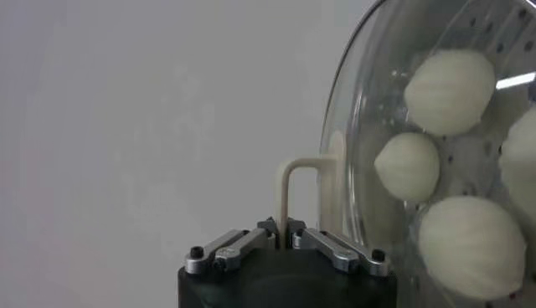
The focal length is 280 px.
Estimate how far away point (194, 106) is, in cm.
49.5
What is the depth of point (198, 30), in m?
0.48
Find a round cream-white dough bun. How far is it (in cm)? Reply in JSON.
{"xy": [450, 85], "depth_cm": 22.1}
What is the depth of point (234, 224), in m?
0.52
